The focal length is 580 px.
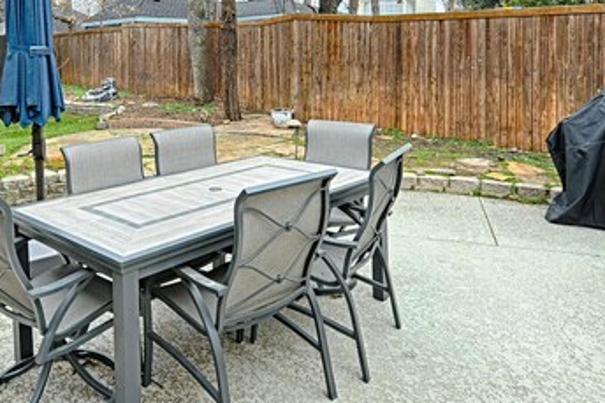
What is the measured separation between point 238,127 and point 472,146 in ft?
10.0

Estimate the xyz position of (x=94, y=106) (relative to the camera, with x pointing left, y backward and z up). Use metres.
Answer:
(3.87, -10.53, 1.77)

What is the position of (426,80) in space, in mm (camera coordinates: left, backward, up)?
(-1638, -7631, 1620)

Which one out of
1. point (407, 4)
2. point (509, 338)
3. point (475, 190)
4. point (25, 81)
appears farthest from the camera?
point (407, 4)

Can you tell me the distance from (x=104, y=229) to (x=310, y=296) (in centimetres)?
89

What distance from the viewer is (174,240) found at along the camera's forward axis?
85.5 inches

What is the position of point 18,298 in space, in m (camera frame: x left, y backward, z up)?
(1.04, -2.15, -0.35)

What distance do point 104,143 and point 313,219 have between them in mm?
1465

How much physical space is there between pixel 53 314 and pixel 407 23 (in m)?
6.47

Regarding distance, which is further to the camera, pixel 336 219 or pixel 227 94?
pixel 227 94

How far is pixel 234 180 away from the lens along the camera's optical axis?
10.3ft

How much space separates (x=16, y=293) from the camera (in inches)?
84.0

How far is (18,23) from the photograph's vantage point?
12.0ft

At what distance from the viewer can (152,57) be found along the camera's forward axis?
41.8 ft

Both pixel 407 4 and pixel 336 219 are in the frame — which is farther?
pixel 407 4

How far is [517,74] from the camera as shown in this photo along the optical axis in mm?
6921

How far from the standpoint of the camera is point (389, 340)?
10.0ft

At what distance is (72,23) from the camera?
15802 mm

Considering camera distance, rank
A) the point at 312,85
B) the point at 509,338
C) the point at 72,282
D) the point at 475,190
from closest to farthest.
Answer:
1. the point at 72,282
2. the point at 509,338
3. the point at 475,190
4. the point at 312,85

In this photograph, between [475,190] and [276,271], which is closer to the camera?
[276,271]

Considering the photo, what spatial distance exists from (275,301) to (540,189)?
3874 millimetres

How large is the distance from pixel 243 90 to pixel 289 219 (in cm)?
800

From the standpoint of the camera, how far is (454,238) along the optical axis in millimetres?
4630
